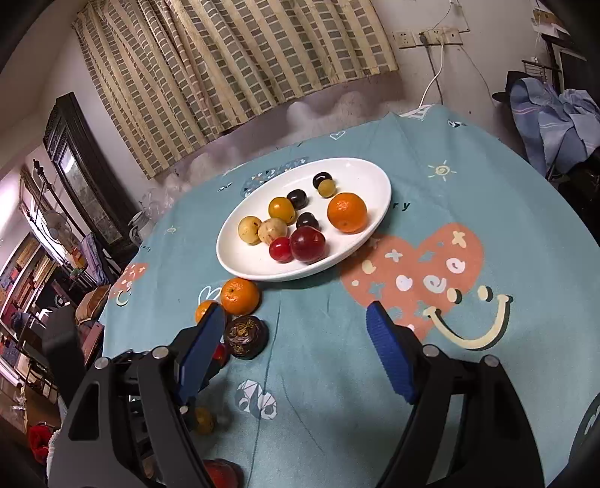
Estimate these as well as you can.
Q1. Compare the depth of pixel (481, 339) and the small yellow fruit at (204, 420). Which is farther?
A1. the small yellow fruit at (204, 420)

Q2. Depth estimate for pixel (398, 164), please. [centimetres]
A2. Pixel (398, 164) sits about 32.9 cm away.

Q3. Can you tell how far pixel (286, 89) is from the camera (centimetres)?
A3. I'd estimate 84.8 cm.

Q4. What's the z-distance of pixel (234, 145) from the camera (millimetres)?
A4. I'd say 1089 mm.

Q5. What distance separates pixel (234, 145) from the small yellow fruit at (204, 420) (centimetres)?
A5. About 117.8 cm.

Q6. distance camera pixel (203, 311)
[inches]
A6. 9.3 in from the camera.

